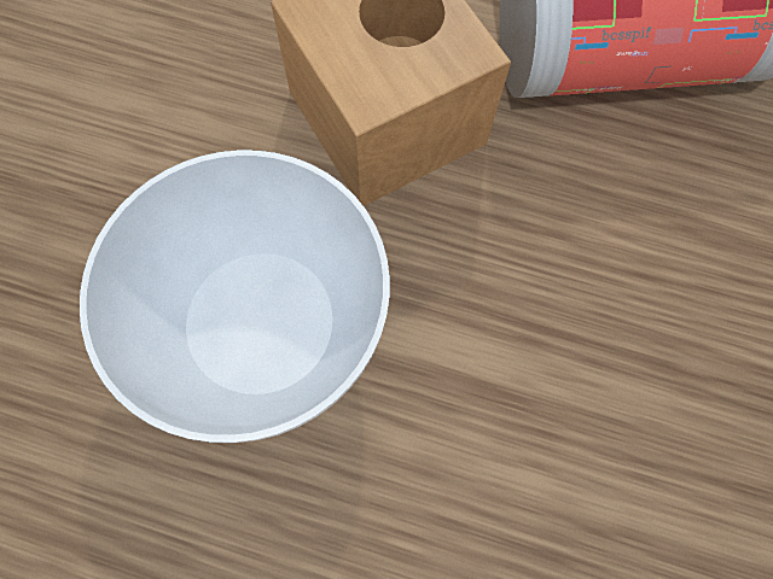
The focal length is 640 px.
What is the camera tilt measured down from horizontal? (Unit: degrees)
71
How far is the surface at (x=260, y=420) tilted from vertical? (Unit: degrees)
27
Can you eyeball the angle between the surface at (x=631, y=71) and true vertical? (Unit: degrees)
5
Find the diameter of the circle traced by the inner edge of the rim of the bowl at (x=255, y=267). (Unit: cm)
10
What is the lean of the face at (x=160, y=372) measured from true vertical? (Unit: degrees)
30
